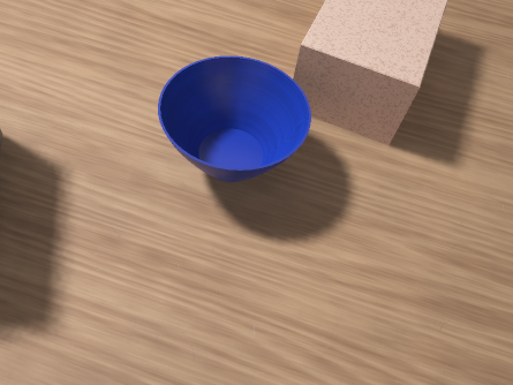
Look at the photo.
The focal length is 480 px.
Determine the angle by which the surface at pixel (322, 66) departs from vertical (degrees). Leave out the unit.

0

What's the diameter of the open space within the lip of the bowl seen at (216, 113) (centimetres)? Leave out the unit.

10

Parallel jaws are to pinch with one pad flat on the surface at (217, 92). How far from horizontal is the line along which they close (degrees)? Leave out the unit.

29

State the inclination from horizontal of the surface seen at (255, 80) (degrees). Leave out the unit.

65

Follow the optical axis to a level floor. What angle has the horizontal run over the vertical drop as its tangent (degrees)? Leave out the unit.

35

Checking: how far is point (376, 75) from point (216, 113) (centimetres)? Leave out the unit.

12

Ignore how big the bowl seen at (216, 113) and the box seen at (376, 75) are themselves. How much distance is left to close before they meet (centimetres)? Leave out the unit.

2

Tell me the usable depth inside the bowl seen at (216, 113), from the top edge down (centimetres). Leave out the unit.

5

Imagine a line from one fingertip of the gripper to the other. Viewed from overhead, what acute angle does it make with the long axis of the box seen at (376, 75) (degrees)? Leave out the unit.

68

